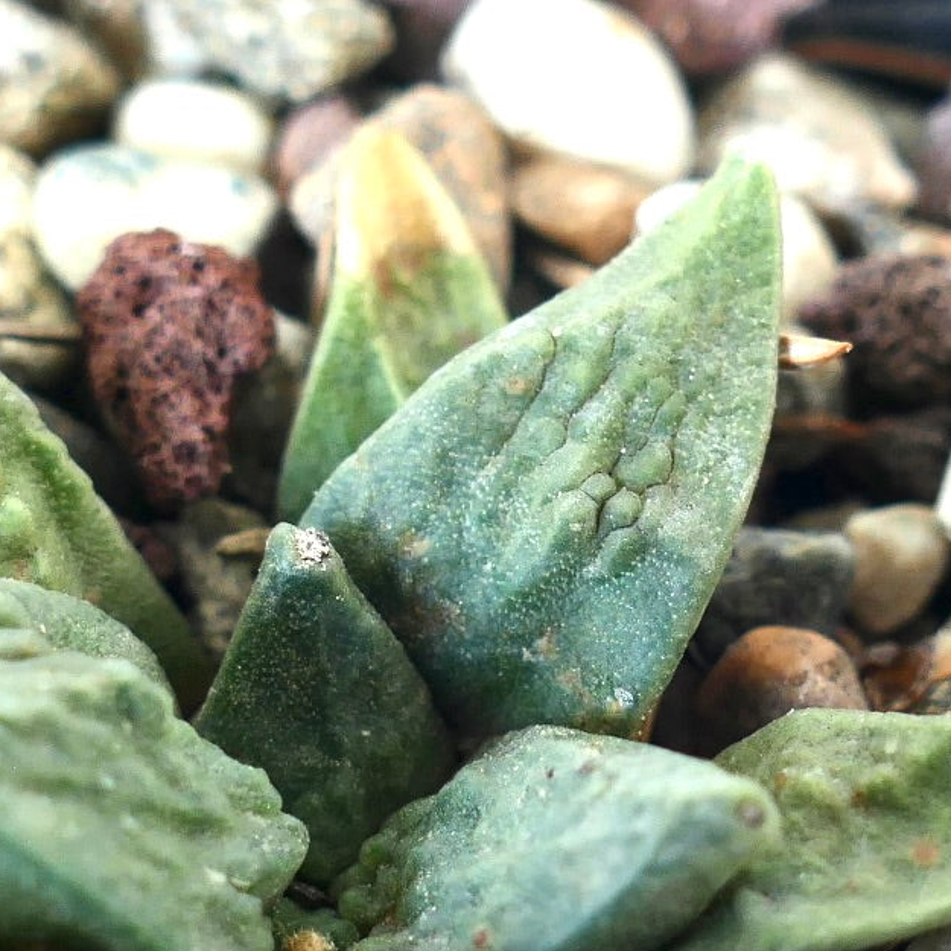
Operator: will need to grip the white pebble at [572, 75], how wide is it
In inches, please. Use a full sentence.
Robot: The white pebble at [572, 75] has a width of 0.3 in.
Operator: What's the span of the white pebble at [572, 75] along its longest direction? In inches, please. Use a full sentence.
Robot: In the real world, the longest dimension of the white pebble at [572, 75] is about 0.5 in.
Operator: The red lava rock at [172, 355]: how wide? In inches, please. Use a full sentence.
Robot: The physical width of the red lava rock at [172, 355] comes out to 0.3 in.
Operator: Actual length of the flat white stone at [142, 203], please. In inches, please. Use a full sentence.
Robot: The longest visible dimension of the flat white stone at [142, 203] is 0.4 in.
